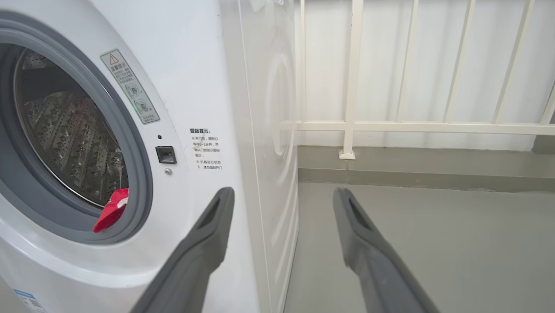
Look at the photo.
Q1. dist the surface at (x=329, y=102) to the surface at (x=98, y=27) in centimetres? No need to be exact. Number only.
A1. 94

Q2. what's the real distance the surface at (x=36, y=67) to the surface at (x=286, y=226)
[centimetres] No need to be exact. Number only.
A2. 56

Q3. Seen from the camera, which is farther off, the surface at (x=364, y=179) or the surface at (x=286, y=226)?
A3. surface at (x=364, y=179)

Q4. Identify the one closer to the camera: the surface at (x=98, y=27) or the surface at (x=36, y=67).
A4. surface at (x=98, y=27)

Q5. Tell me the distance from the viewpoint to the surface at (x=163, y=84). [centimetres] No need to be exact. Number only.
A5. 24

